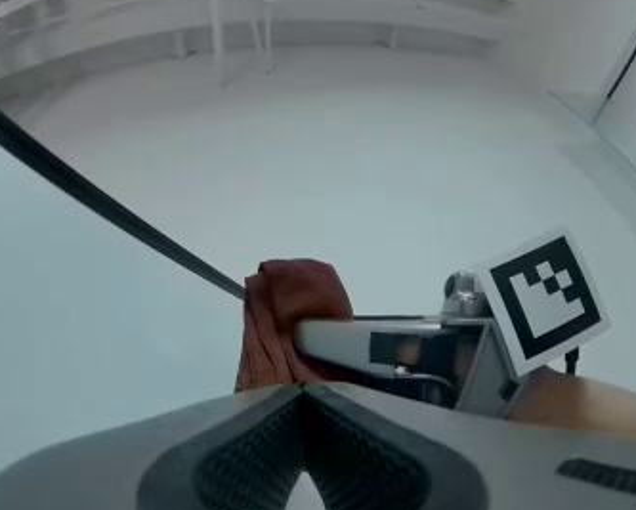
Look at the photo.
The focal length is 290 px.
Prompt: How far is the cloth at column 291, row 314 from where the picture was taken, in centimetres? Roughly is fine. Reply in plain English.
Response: Relative to the camera, the cloth at column 291, row 314 sits at a depth of 21 cm.

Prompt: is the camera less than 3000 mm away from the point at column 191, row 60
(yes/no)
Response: Yes

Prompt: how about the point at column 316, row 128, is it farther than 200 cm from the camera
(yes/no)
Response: No

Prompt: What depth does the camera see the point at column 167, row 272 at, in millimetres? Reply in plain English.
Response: Relative to the camera, the point at column 167, row 272 sits at a depth of 670 mm.

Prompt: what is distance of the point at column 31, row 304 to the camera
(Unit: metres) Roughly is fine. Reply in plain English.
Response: The distance from the camera to the point at column 31, row 304 is 0.55 m.

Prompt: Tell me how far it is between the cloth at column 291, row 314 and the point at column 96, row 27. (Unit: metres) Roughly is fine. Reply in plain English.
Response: The real-world distance between the cloth at column 291, row 314 and the point at column 96, row 27 is approximately 1.81 m.

